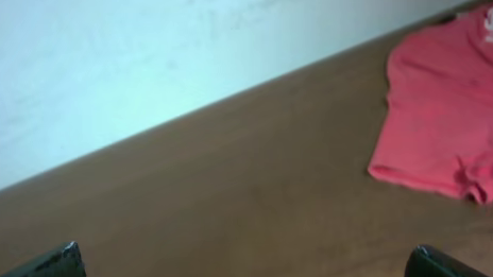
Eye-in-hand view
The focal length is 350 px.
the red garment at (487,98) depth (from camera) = 0.397 metres
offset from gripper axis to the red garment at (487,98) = right: 0.279 metres / down: 0.055 metres
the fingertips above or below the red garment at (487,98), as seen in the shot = below
